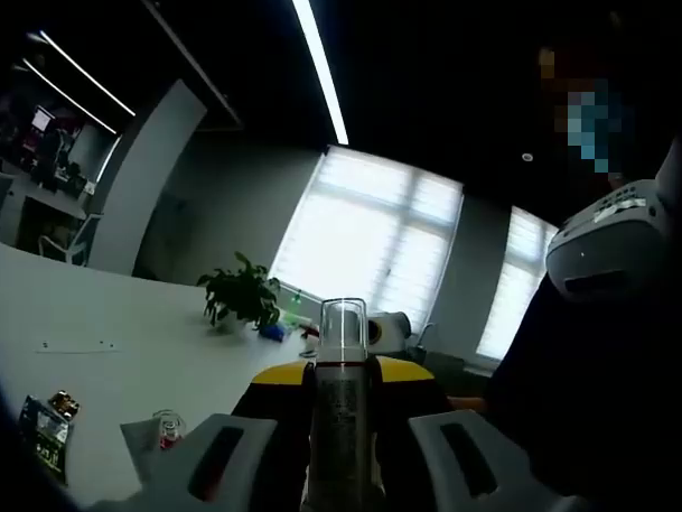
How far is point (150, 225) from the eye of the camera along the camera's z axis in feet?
9.55

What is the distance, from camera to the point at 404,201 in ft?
8.42

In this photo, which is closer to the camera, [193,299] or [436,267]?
[193,299]

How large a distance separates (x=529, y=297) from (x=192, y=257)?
428.2 cm

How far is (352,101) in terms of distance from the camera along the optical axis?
2153mm

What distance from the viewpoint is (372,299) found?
243.2 cm

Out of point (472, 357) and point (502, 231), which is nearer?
point (472, 357)

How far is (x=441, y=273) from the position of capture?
2.33 metres

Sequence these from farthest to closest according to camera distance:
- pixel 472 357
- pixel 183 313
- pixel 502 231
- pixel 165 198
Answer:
pixel 165 198
pixel 502 231
pixel 472 357
pixel 183 313

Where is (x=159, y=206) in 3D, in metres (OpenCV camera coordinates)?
(-2.944, -0.779, 2.956)

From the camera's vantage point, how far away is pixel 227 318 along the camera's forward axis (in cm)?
92.2

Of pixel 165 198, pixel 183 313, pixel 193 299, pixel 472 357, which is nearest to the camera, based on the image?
pixel 183 313

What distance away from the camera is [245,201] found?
278.9 cm

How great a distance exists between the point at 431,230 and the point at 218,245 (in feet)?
8.37

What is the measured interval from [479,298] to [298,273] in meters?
2.02

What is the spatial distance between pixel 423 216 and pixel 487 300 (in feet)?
3.91

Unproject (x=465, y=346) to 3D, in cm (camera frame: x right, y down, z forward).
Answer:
(132.0, 97.2, 214.5)

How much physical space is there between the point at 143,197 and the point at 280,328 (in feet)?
8.27

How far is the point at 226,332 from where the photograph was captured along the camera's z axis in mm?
951

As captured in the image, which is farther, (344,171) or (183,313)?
(344,171)

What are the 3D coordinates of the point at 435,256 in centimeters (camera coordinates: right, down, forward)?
(101.2, 0.3, 241.4)

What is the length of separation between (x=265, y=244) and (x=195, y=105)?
2.12 m

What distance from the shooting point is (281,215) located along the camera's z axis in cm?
269.9
